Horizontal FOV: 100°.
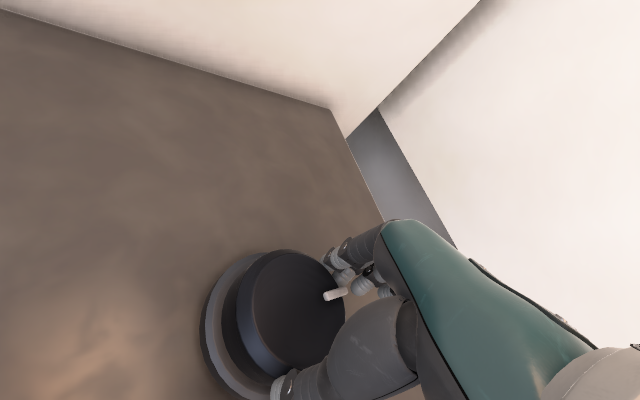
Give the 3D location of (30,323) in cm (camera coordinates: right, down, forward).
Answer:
(-15.1, 6.5, 14.1)

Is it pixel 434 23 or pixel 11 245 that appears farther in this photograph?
pixel 434 23

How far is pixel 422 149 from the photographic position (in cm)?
49.6

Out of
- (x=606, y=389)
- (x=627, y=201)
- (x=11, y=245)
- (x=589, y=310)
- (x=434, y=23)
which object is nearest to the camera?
(x=606, y=389)

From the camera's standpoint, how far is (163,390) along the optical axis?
6.20 inches

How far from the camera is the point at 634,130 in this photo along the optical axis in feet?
1.004

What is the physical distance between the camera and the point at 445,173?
1.524ft

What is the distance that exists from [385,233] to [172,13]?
303 millimetres

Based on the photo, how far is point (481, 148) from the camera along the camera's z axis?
0.423m

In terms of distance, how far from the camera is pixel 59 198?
6.92 inches

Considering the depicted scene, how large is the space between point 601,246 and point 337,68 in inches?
16.13

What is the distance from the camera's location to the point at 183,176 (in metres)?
0.236

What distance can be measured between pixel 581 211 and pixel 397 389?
1.295 feet

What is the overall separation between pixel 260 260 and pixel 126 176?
126 mm

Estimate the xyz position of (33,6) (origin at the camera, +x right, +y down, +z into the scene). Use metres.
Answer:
(-0.244, -0.165, 0.230)

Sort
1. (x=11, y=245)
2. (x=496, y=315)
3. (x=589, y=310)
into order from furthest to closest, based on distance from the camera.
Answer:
(x=589, y=310) → (x=11, y=245) → (x=496, y=315)

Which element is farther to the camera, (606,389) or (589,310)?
(589,310)

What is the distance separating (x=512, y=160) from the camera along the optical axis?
39.3 cm

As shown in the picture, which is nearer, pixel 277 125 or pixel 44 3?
pixel 44 3

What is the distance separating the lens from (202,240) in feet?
0.710

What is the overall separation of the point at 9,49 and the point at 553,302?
24.49 inches

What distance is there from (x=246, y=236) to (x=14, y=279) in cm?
13.8

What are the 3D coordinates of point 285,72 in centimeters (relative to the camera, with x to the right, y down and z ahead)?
(-4.8, -17.8, 37.6)
